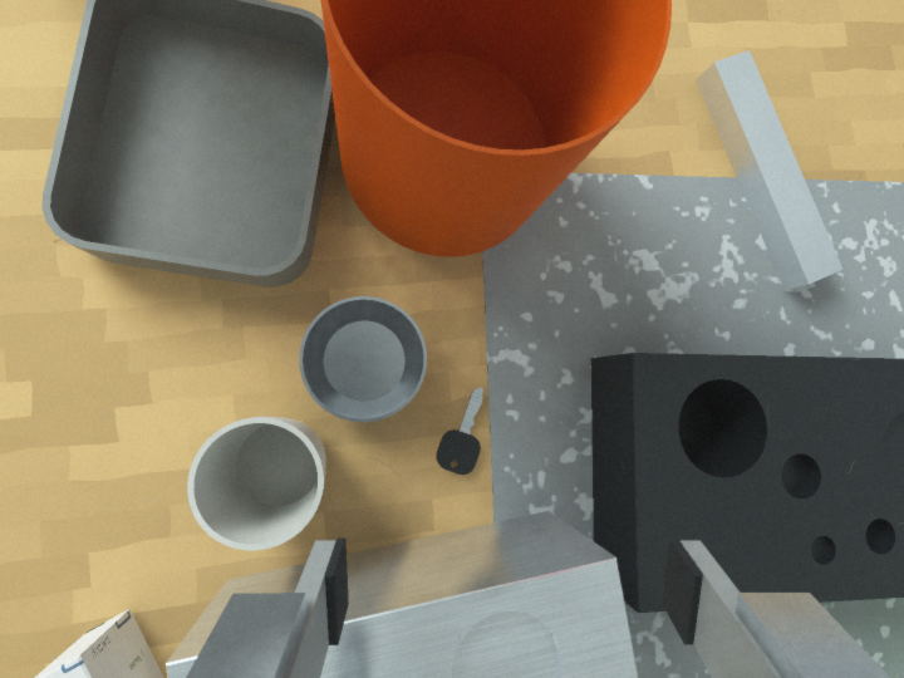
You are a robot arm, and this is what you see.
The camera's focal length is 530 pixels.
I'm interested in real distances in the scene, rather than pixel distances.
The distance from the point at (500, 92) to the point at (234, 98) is 5 inches.
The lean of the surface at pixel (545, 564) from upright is 0°.
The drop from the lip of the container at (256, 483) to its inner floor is 2 inches.
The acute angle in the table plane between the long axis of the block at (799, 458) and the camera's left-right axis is 1°.
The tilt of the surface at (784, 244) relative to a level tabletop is 89°.
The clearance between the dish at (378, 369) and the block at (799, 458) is 3 inches.
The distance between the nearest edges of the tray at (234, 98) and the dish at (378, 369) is 1 inch.
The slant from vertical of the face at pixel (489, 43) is 0°.
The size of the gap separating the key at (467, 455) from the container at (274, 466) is 2 inches.
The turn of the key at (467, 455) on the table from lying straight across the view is 70°.
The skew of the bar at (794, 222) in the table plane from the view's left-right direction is 68°.
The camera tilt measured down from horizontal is 80°.
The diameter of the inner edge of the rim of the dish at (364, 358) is 2 inches.
